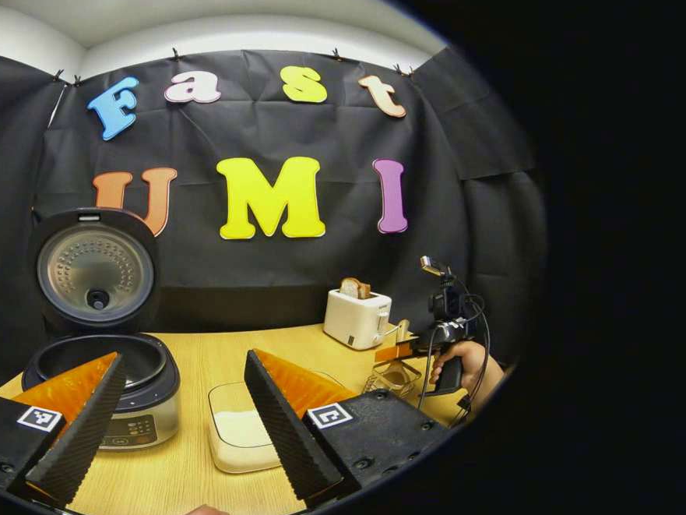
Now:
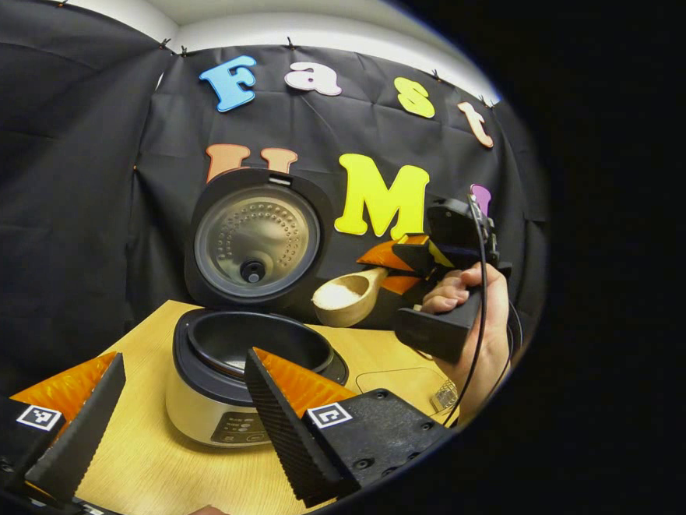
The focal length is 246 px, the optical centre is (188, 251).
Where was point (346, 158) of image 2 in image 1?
[223, 165]
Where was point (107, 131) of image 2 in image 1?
[4, 176]
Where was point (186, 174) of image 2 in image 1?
[75, 207]
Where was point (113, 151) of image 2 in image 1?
[10, 195]
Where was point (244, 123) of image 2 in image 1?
[128, 147]
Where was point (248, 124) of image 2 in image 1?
[131, 148]
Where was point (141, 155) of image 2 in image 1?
[37, 195]
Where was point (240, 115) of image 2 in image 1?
[123, 140]
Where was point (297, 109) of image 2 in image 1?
[175, 123]
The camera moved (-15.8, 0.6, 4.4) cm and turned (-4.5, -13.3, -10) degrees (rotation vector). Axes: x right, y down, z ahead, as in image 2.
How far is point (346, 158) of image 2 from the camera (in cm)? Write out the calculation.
In image 1: (223, 165)
Lens distortion: too large to triangulate
Depth ≈ 57.9 cm
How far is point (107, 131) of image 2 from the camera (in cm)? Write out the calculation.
In image 1: (4, 176)
Lens distortion: too large to triangulate
Depth ≈ 73.5 cm
